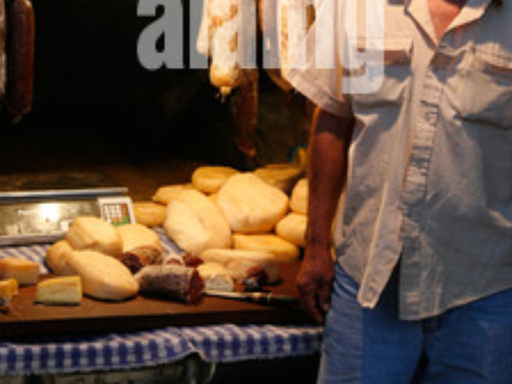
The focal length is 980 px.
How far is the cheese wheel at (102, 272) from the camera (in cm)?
369.2
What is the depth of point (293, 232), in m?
4.46
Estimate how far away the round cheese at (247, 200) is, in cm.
458.6
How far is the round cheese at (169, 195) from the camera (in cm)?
492.6
